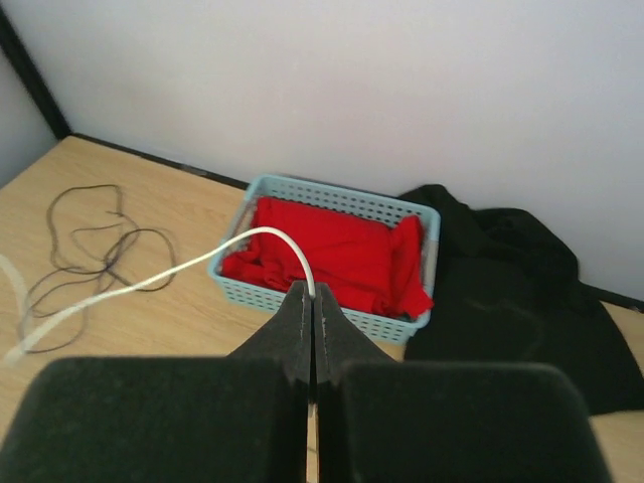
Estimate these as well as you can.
Q1. Kindly provide the distance between point [179, 52] and point [135, 118]. Answer in inches. Format: JSON
A1. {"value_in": 8.4}

Q2. Kindly provide the distance between point [193, 175] and point [554, 253]. Answer in inches. Format: JSON
A2. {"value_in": 25.1}

Q3. Kindly provide the distance between point [299, 177] and point [294, 20]. Answer in inches. Format: JSON
A3. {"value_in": 10.6}

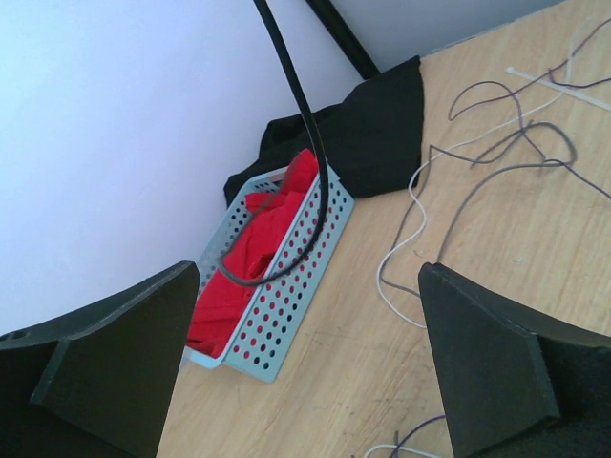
Q4. Kindly provide the distance between point [191, 204] and point [68, 93]. Answer in inches. Format: JSON
A4. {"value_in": 9.2}

Q5. Kindly provide the distance between point [410, 357] and point [583, 151]. Answer in inches. Format: JSON
A5. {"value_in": 9.7}

Q6. Kindly provide the distance between point [572, 395] and point [112, 20]. Answer in inches. Format: JSON
A6. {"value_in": 26.9}

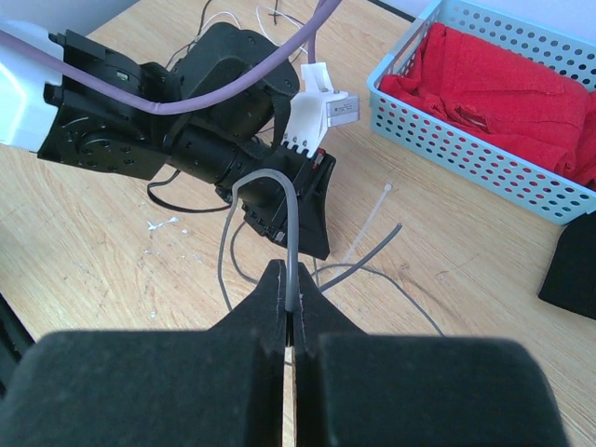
Q7. Kindly provide the distance between point [193, 160] and point [377, 115]. Answer in inches. Format: JSON
A7. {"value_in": 10.8}

Q8. Kindly provide the distance between point [204, 171] and point [25, 138]. Answer in inches. Format: JSON
A8. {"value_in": 4.7}

Q9. Kindly provide the distance between point [362, 106] and point [171, 36]. Answer in inches. Format: JSON
A9. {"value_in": 13.9}

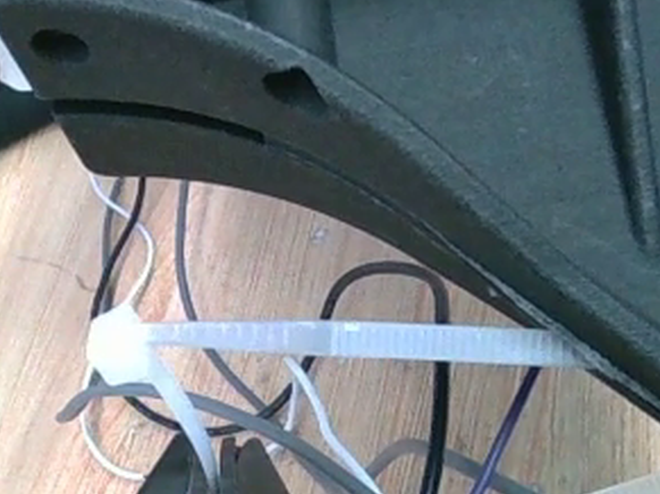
Q10. Kindly provide the distance between point [636, 159] and point [250, 273]. Answer in inches. Format: JSON
A10. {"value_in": 7.3}

Q11. Kindly provide the distance between point [652, 87] and point [21, 479]. Answer in inches. Format: JSON
A11. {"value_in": 9.7}

Q12. Kindly provide the distance between point [631, 465] and point [522, 472]. Answer in inches. Format: JSON
A12. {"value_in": 0.9}

